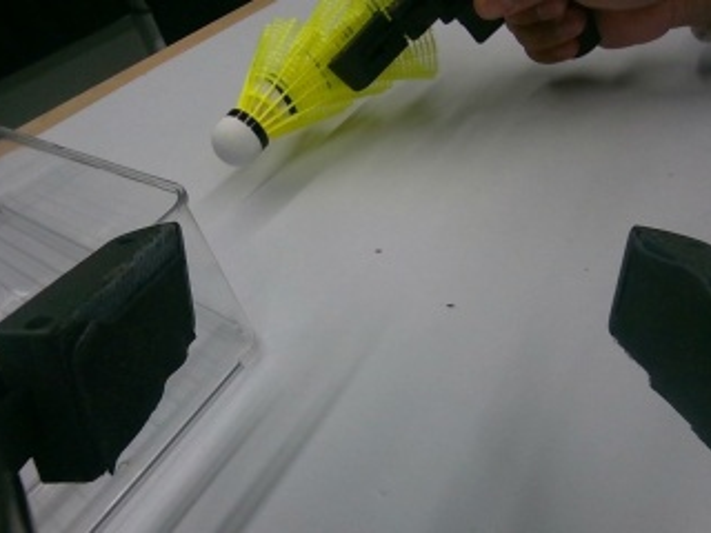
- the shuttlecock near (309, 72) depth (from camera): 0.268 m
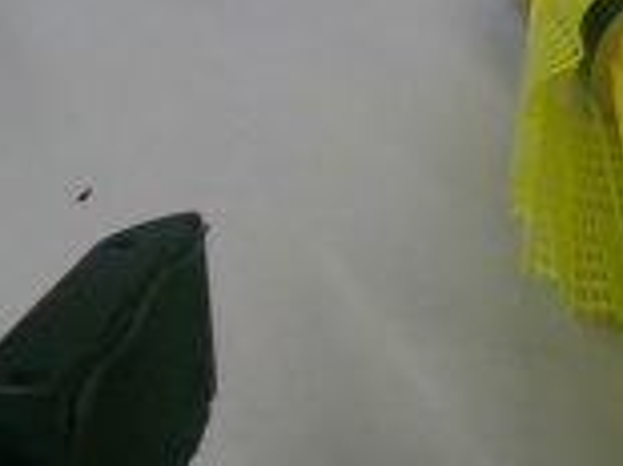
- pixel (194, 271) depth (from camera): 0.093 m
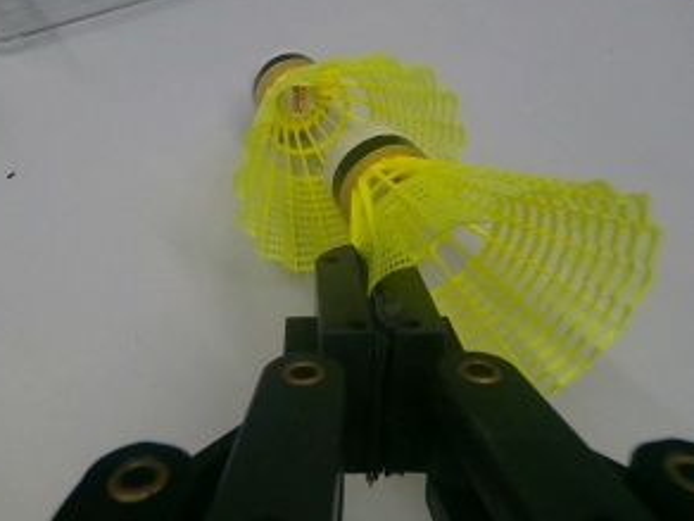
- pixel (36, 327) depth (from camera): 0.135 m
